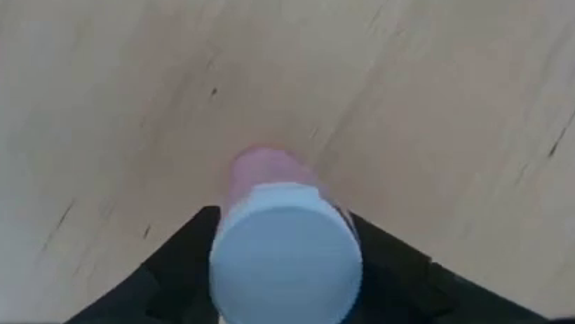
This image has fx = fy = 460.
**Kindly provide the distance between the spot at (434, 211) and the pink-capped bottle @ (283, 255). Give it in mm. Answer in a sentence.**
A string stretched from the spot at (434, 211) to the pink-capped bottle @ (283, 255) would measure 89 mm.

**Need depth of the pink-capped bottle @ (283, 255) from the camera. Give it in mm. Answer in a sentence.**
The pink-capped bottle @ (283, 255) lies at roughly 77 mm from the camera.

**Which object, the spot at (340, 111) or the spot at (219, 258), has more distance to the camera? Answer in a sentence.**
Comparing the spot at (219, 258) and the spot at (340, 111), the more distant object is the spot at (340, 111).

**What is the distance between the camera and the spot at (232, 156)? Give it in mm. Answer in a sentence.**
Seen from the camera, the spot at (232, 156) lies at a depth of 136 mm.

